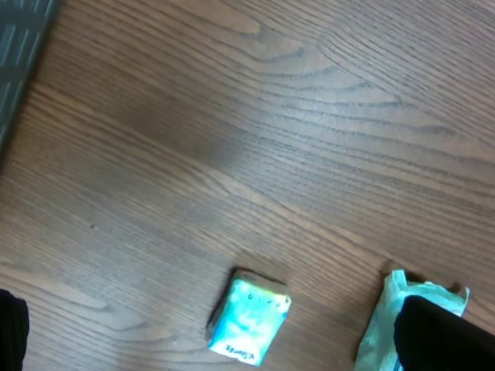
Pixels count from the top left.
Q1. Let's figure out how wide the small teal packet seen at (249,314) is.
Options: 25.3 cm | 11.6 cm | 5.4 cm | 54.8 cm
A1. 5.4 cm

